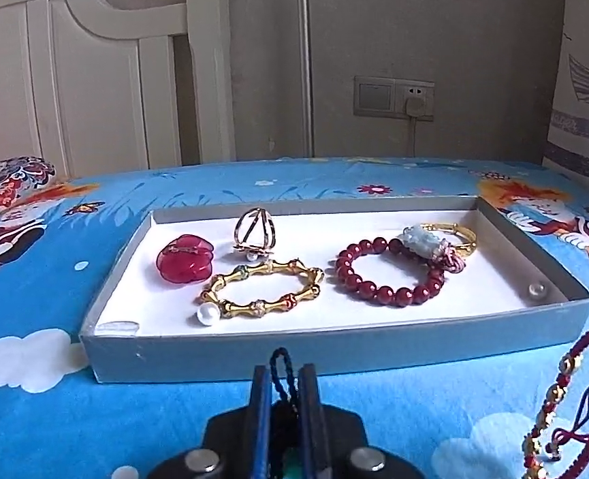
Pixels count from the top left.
The spot at pixel x=7, y=236 to the spot at pixel x=452, y=330, how far? Give it in m. Answer in JSON.

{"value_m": 0.430}

The spot at pixel x=515, y=229 to the spot at pixel x=406, y=73, how far? Give it in m. Answer in JSON.

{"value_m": 0.641}

The spot at pixel x=324, y=292 to the spot at pixel x=534, y=124, how far? Give it in m. Answer in JSON.

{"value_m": 0.830}

camera distance: the spot at pixel x=534, y=124 less than the spot at pixel x=452, y=330? Answer in JSON.

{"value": false}

